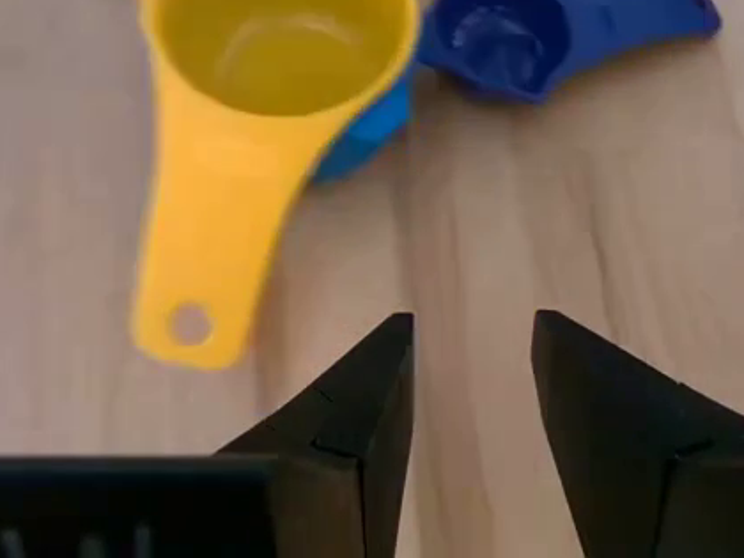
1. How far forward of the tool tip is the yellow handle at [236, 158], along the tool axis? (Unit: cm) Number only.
4.9
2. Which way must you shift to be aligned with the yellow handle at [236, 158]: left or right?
left
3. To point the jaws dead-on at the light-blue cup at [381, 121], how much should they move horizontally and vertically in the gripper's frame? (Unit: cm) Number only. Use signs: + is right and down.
(-2.3, -3.2)
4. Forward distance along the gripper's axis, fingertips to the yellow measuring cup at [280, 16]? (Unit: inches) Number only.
4.2
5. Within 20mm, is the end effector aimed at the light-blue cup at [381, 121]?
No.
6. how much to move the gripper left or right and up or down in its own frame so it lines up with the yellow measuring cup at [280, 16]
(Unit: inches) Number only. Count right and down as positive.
(-2.3, -2.4)
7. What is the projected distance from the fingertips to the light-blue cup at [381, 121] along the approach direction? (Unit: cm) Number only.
7.0
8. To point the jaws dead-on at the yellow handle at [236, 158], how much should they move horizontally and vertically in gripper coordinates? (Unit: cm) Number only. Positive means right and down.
(-5.9, -2.6)
